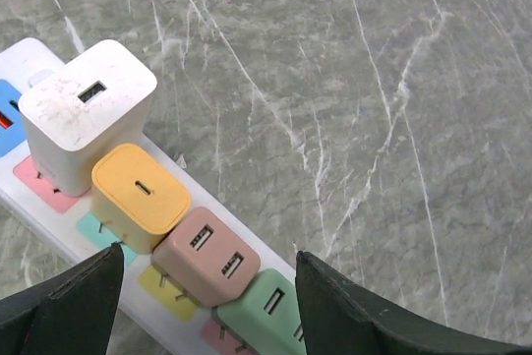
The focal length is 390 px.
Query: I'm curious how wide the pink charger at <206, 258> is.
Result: 40 millimeters
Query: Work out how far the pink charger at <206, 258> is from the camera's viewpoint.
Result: 165 millimeters
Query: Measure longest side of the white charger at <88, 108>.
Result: 68 millimeters
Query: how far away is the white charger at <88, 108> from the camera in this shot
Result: 156 millimeters
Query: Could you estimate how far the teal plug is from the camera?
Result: 165 millimeters
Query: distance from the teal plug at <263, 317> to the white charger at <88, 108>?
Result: 113 millimeters
